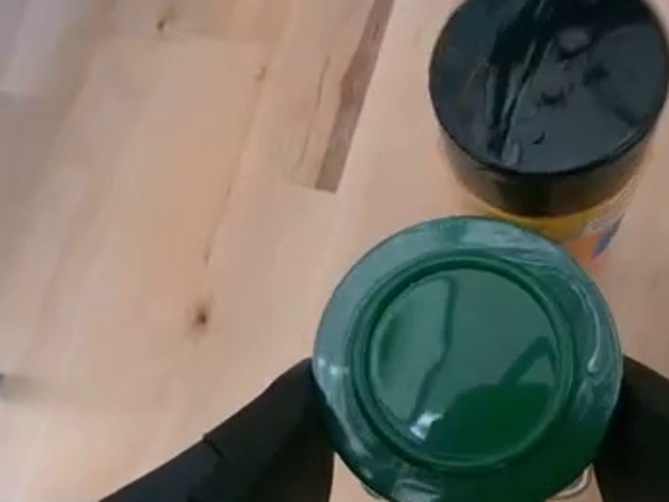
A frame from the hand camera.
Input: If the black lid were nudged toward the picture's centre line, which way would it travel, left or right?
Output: left
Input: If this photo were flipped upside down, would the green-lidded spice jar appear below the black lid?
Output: no
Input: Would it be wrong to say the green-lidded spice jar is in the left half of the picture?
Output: yes
